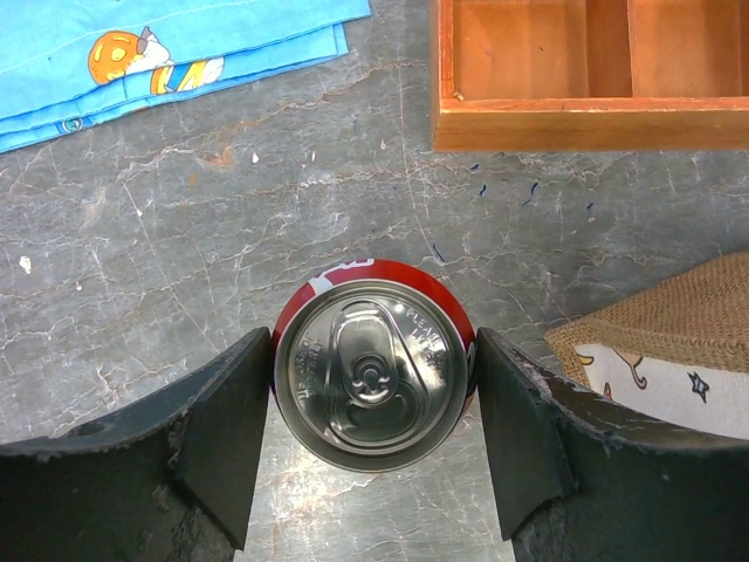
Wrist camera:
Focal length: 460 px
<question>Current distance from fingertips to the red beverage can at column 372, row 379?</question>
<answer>About 2.4 centimetres straight-line.</answer>
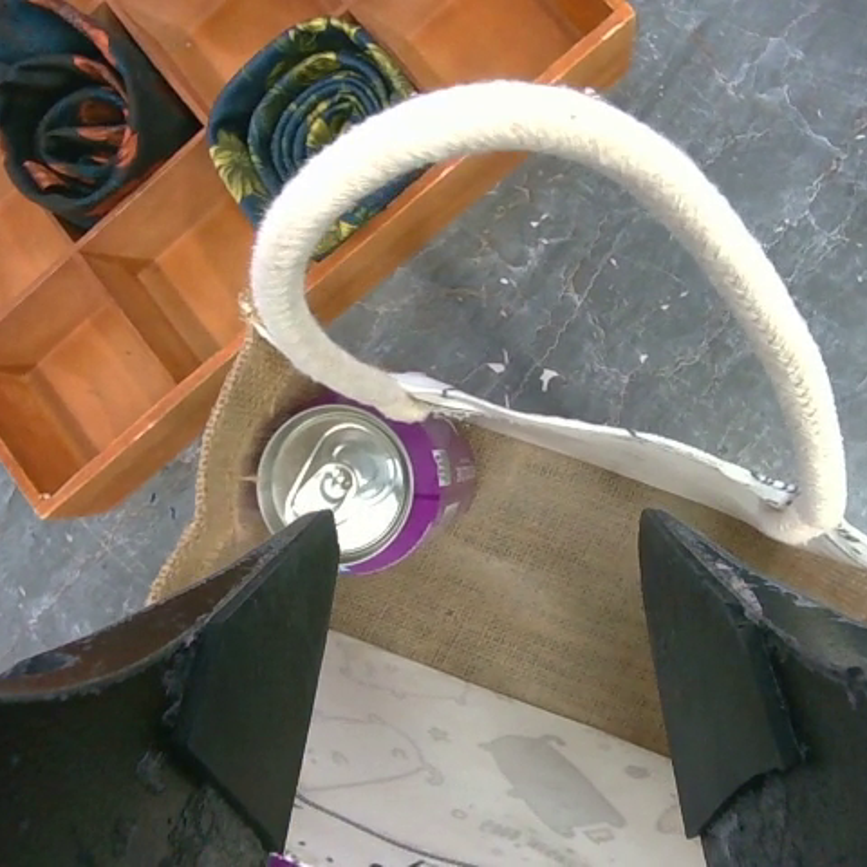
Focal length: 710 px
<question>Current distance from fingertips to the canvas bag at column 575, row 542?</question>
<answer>About 19.2 centimetres straight-line.</answer>
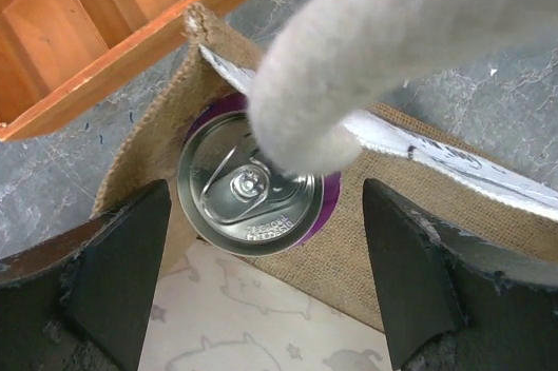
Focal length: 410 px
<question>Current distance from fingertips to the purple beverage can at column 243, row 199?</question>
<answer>About 0.8 centimetres straight-line.</answer>
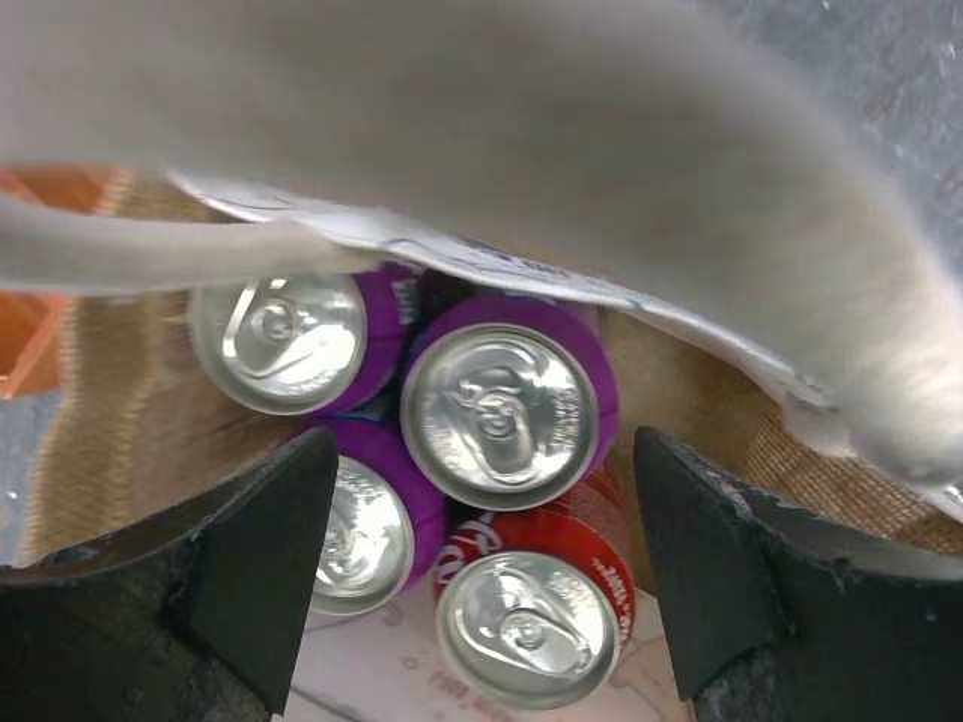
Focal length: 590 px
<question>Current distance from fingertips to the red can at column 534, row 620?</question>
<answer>About 6.1 centimetres straight-line.</answer>
